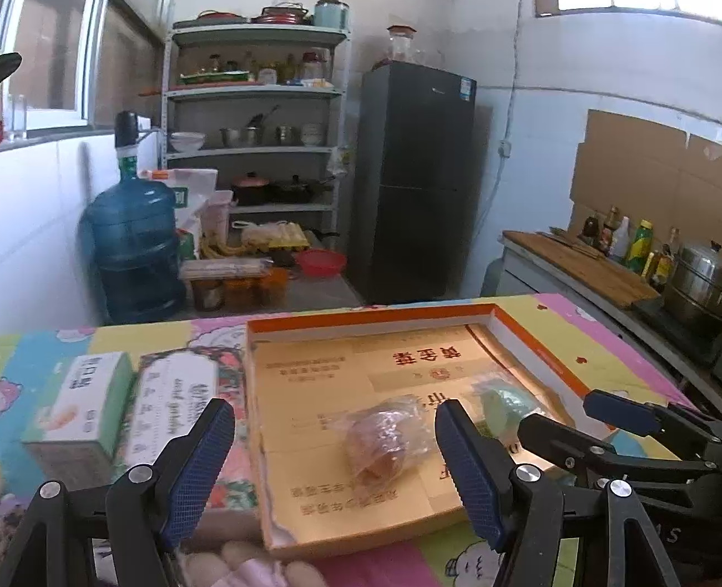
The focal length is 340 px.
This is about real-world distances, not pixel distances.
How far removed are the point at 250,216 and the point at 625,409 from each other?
206.4 centimetres

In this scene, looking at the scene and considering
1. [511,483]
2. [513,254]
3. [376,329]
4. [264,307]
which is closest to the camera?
[511,483]

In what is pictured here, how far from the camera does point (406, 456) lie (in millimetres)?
205

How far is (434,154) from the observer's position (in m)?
1.855

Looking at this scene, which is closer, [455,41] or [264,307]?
[264,307]

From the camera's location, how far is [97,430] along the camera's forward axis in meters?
0.140

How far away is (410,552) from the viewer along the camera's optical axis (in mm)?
165

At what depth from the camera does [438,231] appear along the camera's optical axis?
2106 mm

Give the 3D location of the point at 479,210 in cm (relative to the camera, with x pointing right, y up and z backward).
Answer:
(79.0, 55.8, -214.8)

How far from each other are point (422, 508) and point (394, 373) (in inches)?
5.72

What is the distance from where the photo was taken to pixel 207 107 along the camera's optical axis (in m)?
1.751

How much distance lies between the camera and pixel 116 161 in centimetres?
90.1

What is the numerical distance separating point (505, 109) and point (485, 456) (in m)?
2.228

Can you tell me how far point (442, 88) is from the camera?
1.645 meters

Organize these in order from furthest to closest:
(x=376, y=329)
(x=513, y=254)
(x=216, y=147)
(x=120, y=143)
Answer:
(x=216, y=147), (x=513, y=254), (x=120, y=143), (x=376, y=329)

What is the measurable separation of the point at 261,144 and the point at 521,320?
1874 millimetres

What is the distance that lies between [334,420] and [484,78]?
2.378 meters

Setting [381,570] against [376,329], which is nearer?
[381,570]

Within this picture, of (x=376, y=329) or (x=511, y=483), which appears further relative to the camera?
(x=376, y=329)

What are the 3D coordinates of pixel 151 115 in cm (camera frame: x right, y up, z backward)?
(-118.3, 106.0, -151.4)

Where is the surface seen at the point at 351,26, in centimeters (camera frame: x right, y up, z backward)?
(-2.5, 152.5, -152.0)

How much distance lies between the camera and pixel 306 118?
2005mm

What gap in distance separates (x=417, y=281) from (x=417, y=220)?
16.25 inches
